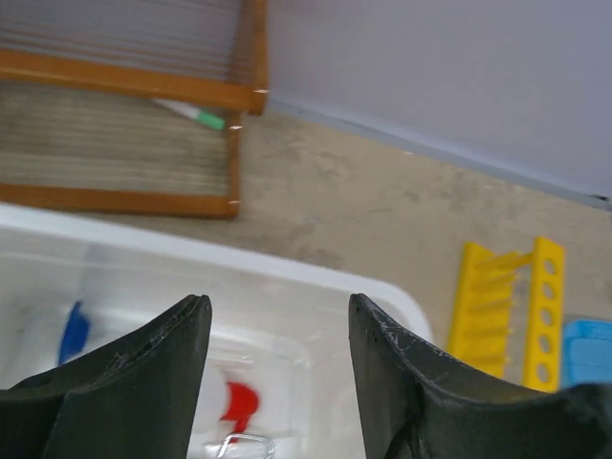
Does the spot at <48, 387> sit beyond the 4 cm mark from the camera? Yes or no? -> yes
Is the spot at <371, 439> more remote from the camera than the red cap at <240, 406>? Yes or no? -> no
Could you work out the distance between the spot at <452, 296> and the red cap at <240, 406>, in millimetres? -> 306 mm
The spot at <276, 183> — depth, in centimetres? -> 50.0 cm
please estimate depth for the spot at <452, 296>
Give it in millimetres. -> 533 mm
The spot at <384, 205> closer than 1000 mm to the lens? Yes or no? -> yes
